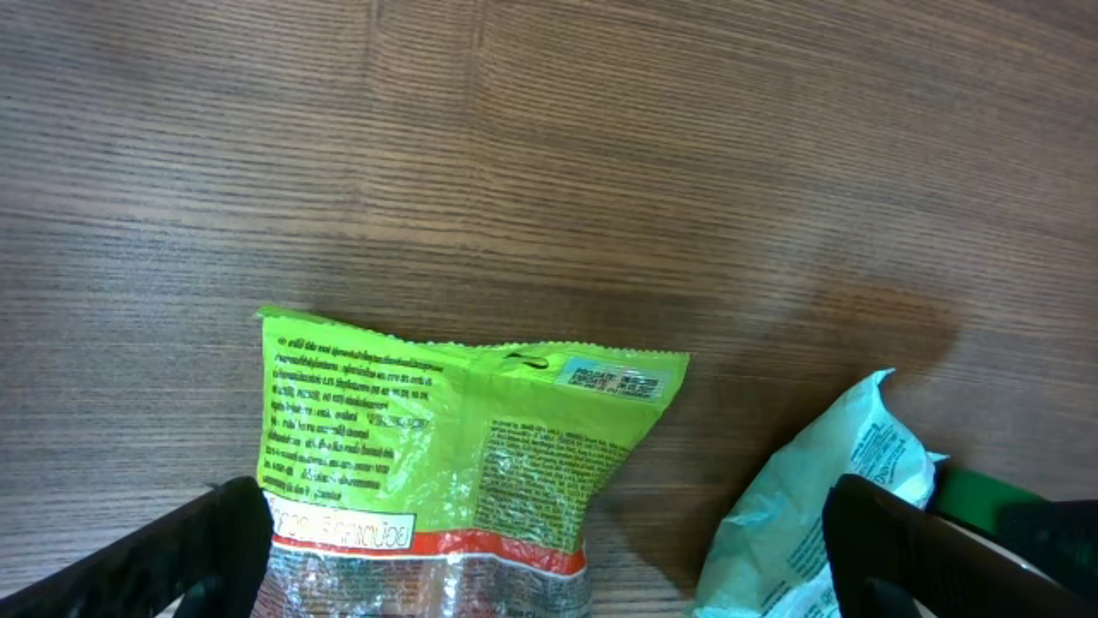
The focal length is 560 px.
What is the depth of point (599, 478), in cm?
19.9
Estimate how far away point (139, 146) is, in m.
0.180
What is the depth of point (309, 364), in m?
0.170
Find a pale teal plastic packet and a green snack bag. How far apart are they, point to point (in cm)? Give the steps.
Pale teal plastic packet: at (767, 572), depth ≈ 21.4 cm
Green snack bag: at (443, 447), depth ≈ 17.9 cm
Difference across the image ≈ 13.2 cm
Depth difference = 21.4 - 17.9 = 3.5 cm
Straight-line distance = √(difference across the image² + depth difference²) = √(13.2² + 3.5²) = 13.7 cm
